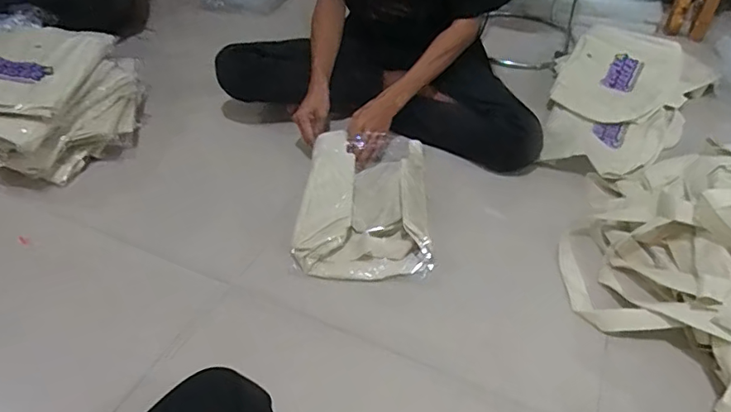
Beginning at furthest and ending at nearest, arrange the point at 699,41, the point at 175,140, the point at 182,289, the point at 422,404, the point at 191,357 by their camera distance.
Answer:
the point at 699,41, the point at 175,140, the point at 182,289, the point at 191,357, the point at 422,404

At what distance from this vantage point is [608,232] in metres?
0.89

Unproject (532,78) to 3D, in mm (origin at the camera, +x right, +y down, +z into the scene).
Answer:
(425, -324, 1303)

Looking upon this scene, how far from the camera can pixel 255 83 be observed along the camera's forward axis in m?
1.19

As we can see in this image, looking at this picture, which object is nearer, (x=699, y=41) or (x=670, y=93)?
(x=670, y=93)

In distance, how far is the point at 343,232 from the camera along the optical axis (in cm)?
88.1

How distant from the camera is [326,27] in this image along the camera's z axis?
111.7 cm

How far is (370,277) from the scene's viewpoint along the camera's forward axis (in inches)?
33.80

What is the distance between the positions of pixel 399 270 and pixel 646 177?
0.53 m

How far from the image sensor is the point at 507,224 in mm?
989

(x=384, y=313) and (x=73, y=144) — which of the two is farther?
(x=73, y=144)

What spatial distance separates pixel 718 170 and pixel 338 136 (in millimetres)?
648

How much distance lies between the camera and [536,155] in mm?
1055

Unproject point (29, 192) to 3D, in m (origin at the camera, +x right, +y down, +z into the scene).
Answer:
(-0.687, -0.028, 1.049)

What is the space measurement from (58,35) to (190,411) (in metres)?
0.95

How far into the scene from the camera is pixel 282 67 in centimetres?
118.5

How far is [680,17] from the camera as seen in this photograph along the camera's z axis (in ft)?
4.75

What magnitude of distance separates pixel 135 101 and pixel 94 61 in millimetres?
115

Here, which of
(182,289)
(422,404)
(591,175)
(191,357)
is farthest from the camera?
(591,175)

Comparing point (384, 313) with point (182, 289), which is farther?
point (182, 289)

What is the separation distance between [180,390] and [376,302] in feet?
1.09

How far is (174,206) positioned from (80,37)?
434 millimetres

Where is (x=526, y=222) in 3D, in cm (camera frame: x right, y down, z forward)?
(30.2, 3.2, 96.5)
